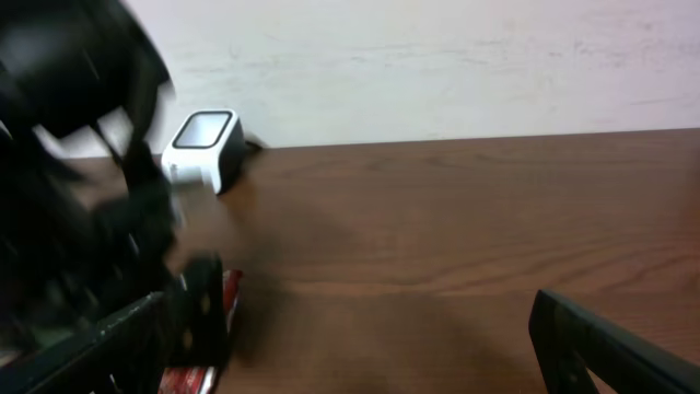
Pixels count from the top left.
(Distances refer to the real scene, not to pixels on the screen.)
The distance of pixel <337, 372> from pixel <144, 217> is about 0.169 metres.
The distance of pixel <572, 213> from pixel <143, 79> is about 0.422 metres.
The distance of pixel <253, 193> from pixel <616, 125> is about 0.585 metres.
From the camera's viewpoint, the farther of pixel <572, 213> and pixel <244, 157> is pixel <244, 157>.
Looking through the camera, pixel <616, 125> is about 0.573 metres away.
